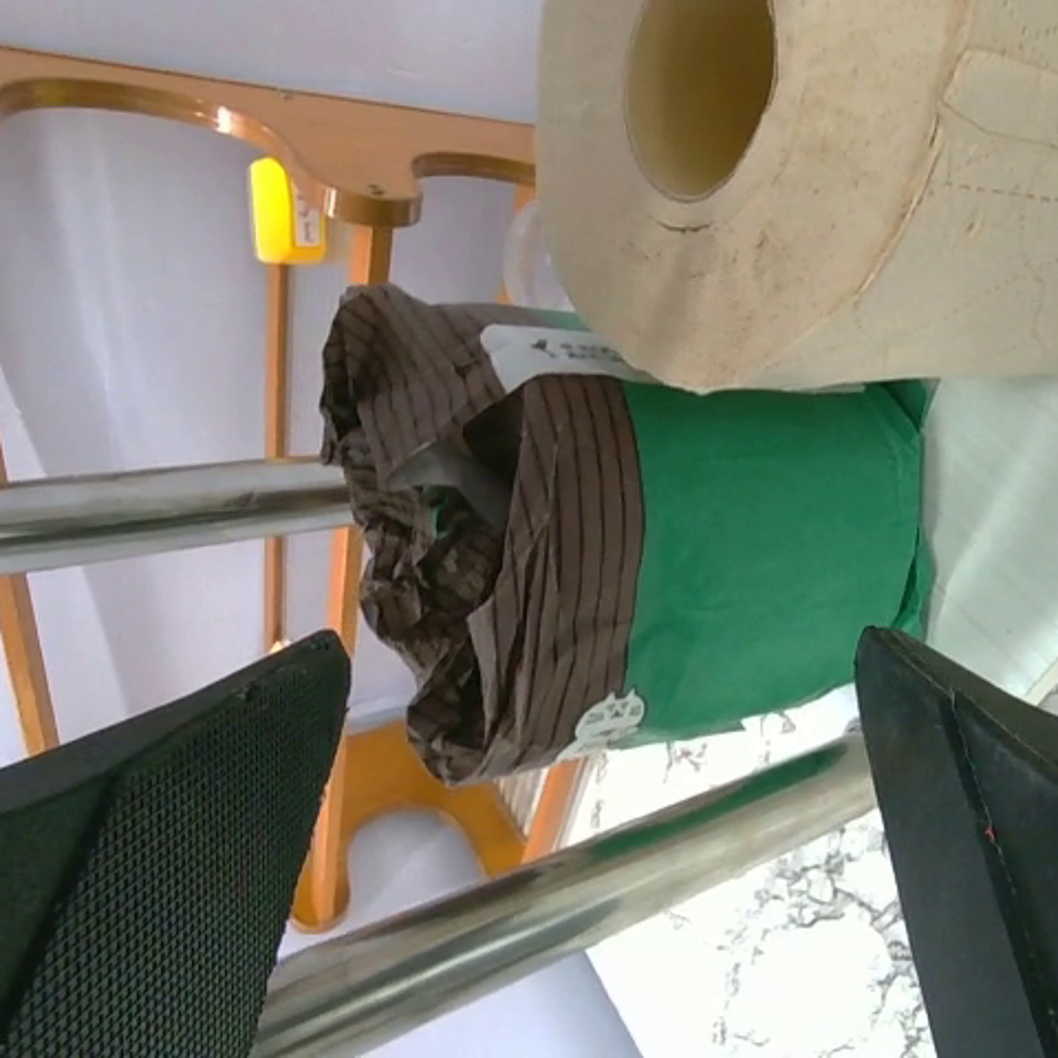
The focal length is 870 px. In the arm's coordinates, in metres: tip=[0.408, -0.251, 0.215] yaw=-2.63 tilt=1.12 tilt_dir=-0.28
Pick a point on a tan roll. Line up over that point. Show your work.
Tan roll: pixel (926, 177)
Where the gripper would land: (1028, 558)
Offset right in the image ~ 0.044 m, ignoring height (the point only appears left of the landing spot because of the viewpoint)
Offset up in the image ~ 0.073 m
Image right, in the arm's axes = (cos(yaw), sin(yaw)) = (cos(-2.63), sin(-2.63)) = (-0.872, -0.490)
Image up, in the arm's axes = (-sin(yaw), cos(yaw)) = (0.490, -0.872)
Move = offset right * image right + offset up * image up = 0.044 * (-0.872, -0.490) + 0.073 * (0.490, -0.872) = (-0.003, -0.085) m
New position = tip + move = (0.408, -0.251) + (-0.003, -0.085) = (0.405, -0.336) m
Distance to move = sqrt((-0.003)**2 + (-0.085)**2) = 0.085 m
Lined up to begin with (within 0.02 m)? 0.085 >= 0.02, so no
